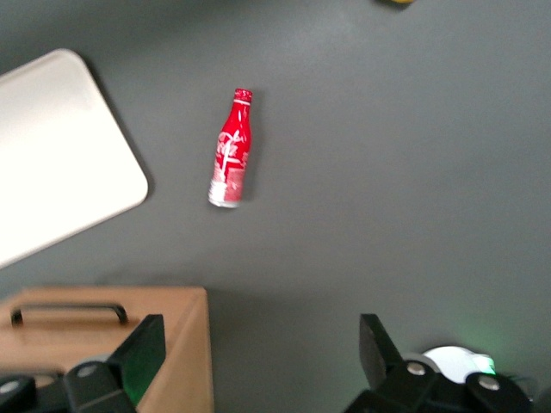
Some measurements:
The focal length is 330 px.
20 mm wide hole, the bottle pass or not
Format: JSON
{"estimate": false}
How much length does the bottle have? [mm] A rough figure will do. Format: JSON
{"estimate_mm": 184}
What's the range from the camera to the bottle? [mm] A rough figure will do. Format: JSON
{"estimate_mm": 504}
